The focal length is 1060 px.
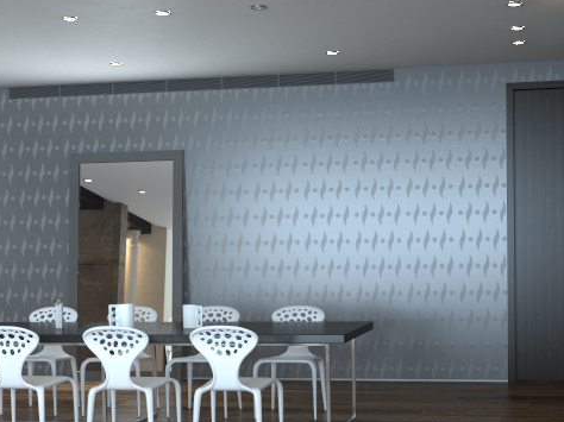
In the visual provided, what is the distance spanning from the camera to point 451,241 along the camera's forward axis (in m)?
9.98

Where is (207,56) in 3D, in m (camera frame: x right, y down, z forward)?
(-0.65, -1.35, 9.47)

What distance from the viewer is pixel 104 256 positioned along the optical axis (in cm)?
1070

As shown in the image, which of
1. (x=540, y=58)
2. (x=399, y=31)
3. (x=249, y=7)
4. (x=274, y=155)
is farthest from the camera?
(x=274, y=155)

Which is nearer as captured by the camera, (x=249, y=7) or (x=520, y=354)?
(x=249, y=7)

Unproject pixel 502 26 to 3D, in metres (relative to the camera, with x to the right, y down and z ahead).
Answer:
(1.72, -1.43, 8.28)

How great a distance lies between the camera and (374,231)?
400 inches

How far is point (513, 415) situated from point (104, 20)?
4.25 meters

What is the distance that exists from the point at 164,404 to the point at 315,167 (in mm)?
2861

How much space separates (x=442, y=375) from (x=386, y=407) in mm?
1699

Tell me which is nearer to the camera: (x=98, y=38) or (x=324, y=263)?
(x=98, y=38)

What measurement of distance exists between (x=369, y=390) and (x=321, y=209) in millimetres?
1895

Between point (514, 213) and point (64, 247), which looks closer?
point (514, 213)

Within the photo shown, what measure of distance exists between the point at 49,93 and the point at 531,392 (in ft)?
18.9

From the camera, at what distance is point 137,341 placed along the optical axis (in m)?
7.12

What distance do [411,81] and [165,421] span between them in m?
4.14

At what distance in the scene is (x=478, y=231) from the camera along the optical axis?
9.91 meters

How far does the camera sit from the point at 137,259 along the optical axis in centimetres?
1061

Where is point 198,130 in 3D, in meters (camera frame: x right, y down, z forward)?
(-0.83, -0.79, 10.61)

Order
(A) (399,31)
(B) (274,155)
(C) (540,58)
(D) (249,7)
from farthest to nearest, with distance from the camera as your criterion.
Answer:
1. (B) (274,155)
2. (C) (540,58)
3. (A) (399,31)
4. (D) (249,7)

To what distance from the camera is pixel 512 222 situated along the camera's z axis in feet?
32.3

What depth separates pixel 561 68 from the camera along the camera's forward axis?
9781 mm

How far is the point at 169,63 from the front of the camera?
981 centimetres
